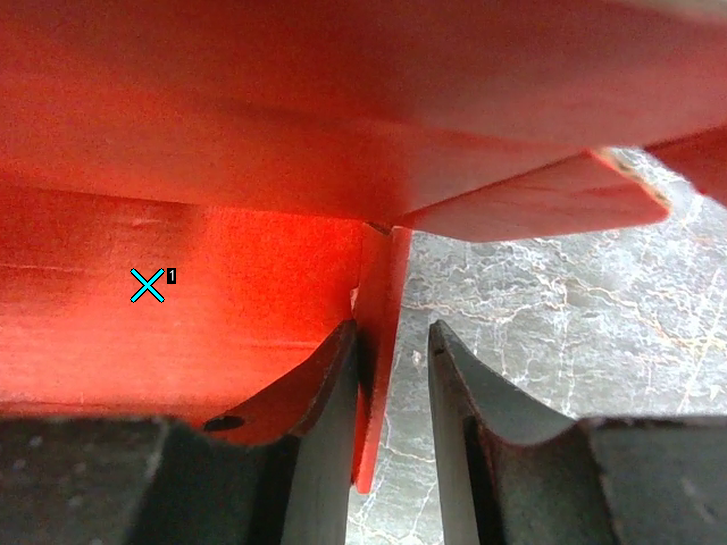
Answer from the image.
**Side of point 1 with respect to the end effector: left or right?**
left

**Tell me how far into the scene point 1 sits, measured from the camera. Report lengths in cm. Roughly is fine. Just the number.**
15

